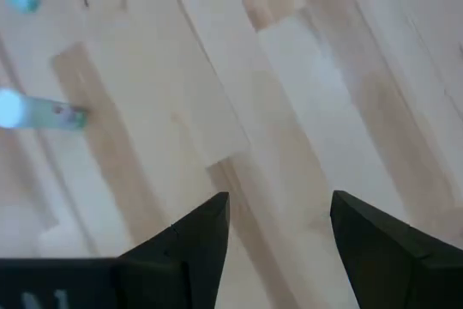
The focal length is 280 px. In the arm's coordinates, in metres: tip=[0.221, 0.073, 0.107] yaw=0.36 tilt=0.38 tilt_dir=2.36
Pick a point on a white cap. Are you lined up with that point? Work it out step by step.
White cap: pixel (5, 106)
Going straight down, the gripper lands at: (294, 176)
Gap right in the picture ≈ -0.191 m
Gap up in the picture ≈ 0.051 m
Picture right, in the arm's axes = (cos(yaw), sin(yaw)) = (cos(0.36), sin(0.36)) = (0.936, 0.352)
Picture up, in the arm's axes = (-sin(yaw), cos(yaw)) = (-0.352, 0.936)
Move = gap right × picture right + gap up × picture up = -0.191 × (0.936, 0.352) + 0.051 × (-0.352, 0.936) = (-0.197, -0.019) m
New position = tip + move = (0.221, 0.073) + (-0.197, -0.019) = (0.024, 0.054) m
Length of the move = √((-0.197)² + (-0.019)²) = 0.198 m
Lined up (within 0.02 m)? 0.198 ≥ 0.02, so no
